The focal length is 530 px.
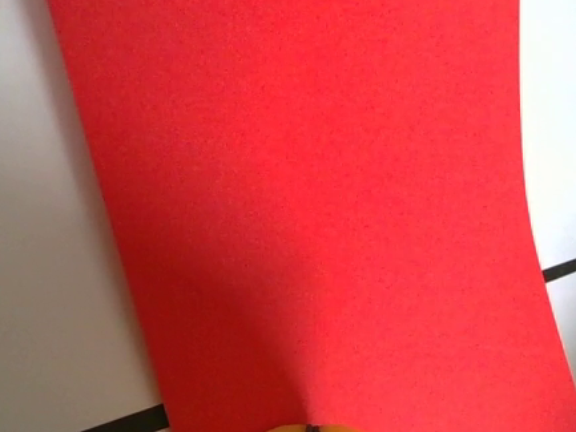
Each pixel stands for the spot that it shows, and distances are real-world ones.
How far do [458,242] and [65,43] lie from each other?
0.08 metres

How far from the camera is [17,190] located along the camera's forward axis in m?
0.06

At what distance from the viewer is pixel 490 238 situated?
116mm

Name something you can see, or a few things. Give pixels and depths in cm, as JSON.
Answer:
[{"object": "paper", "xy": [307, 201], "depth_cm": 8.8}]

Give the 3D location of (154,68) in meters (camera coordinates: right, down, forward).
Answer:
(-0.018, -0.019, 0.072)

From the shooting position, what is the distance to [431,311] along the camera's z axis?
0.11 meters

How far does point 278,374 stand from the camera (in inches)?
3.41

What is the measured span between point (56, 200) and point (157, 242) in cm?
1.4

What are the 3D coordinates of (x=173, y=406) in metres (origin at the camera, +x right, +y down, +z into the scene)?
(-0.017, 0.028, 0.077)

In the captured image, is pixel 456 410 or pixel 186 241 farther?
pixel 456 410

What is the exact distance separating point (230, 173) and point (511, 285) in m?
0.08

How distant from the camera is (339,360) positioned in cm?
9.4

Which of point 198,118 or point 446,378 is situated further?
point 446,378

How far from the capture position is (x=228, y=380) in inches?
3.20

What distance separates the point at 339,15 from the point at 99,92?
0.137ft

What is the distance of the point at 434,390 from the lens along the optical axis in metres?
0.11

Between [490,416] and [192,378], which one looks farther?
[490,416]

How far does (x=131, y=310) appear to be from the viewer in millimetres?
72
